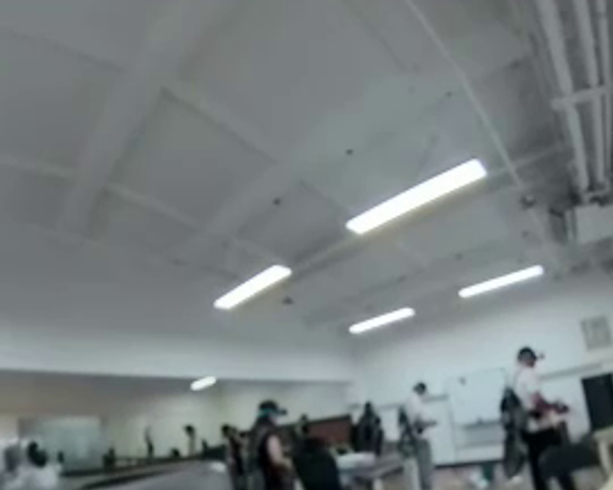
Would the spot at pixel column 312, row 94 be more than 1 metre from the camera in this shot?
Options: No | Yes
Yes
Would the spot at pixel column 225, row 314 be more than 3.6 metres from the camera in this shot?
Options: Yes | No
Yes
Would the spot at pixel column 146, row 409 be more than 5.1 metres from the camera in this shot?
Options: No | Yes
Yes
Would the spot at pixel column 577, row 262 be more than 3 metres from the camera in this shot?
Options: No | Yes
Yes
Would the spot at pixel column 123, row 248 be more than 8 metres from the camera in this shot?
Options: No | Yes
No
